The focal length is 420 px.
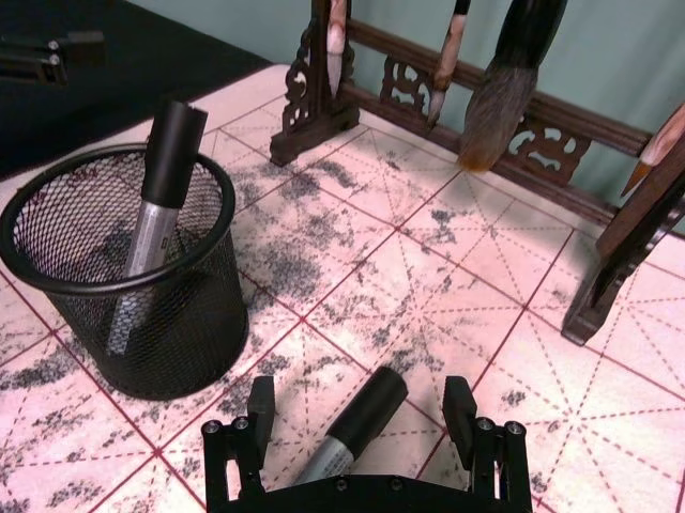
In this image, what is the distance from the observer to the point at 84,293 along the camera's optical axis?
143 millimetres

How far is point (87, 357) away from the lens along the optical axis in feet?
0.76

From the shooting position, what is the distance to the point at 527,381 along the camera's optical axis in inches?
9.33

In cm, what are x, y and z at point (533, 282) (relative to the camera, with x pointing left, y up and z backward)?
(-13.2, -1.8, -28.5)

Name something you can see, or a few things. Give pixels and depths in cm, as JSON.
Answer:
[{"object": "marker", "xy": [358, 418], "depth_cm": 20.2}, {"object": "pen holder", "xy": [76, 304], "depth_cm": 15.8}]

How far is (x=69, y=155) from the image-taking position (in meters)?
0.35

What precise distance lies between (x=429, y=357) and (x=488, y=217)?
0.14m

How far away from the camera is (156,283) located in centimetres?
15.1

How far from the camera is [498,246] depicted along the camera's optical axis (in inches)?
12.03

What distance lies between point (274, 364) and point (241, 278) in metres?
0.07

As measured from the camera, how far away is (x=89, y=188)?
0.685 feet

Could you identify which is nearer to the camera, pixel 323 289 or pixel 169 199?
pixel 169 199

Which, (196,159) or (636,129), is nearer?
(196,159)

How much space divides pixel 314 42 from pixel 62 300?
245 mm

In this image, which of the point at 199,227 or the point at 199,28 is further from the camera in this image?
the point at 199,28

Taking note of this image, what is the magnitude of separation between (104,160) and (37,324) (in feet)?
0.36

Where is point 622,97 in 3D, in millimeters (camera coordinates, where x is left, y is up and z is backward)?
(-211, 119, -311)

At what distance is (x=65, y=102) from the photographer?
15.71 inches
